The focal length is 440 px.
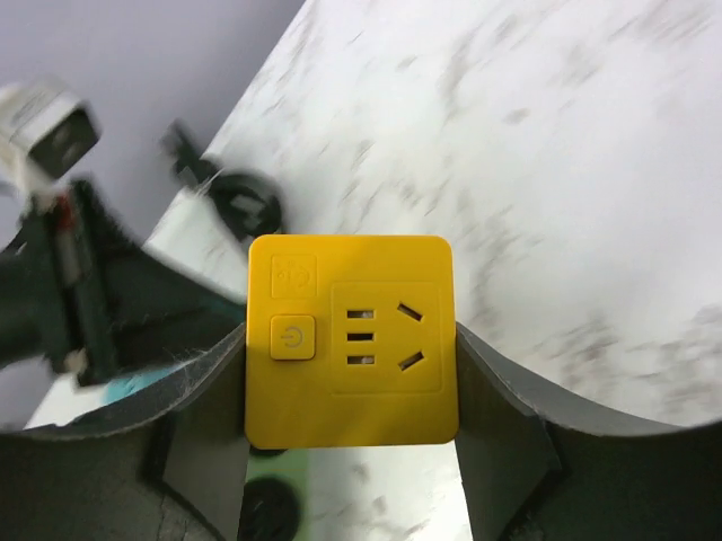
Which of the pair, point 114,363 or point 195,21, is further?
point 195,21

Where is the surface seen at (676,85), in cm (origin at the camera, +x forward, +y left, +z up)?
(21.8, -15.8, 9.3)

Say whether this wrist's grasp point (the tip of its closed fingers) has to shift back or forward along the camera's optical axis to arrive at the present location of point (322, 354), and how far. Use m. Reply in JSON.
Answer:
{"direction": "back", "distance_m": 0.030}

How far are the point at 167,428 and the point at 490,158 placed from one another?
0.787 ft

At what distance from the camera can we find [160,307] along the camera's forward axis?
22.0 cm

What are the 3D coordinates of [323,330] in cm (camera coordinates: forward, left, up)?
(12.1, 1.0, -1.6)

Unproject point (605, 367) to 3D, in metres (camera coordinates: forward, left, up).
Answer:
(0.197, -0.111, -0.043)

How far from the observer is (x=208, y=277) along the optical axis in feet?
1.263

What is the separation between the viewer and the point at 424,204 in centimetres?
28.1

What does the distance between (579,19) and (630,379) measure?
0.686ft

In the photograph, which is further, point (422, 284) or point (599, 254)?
point (599, 254)

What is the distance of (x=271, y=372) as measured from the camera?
11.8 cm

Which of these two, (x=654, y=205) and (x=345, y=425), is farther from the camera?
(x=654, y=205)

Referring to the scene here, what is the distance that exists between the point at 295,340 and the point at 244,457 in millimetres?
35

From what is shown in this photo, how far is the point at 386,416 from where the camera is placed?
117 mm

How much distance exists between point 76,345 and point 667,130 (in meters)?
0.296

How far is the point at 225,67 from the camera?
0.477 m

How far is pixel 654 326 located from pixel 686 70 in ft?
0.430

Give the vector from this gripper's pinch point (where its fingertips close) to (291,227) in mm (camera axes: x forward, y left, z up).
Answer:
(195, 51, 55)

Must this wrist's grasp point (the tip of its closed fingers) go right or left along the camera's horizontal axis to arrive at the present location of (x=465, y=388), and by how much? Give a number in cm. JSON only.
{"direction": "right", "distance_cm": 3.0}

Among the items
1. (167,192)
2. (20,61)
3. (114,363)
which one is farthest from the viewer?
(167,192)

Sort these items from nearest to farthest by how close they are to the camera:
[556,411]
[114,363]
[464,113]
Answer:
[556,411], [114,363], [464,113]

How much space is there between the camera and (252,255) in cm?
12.6

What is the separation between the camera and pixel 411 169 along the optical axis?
0.969 feet

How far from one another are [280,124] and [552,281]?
278 mm

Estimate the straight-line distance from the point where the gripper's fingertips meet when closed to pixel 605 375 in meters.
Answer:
0.124

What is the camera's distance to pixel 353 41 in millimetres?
375
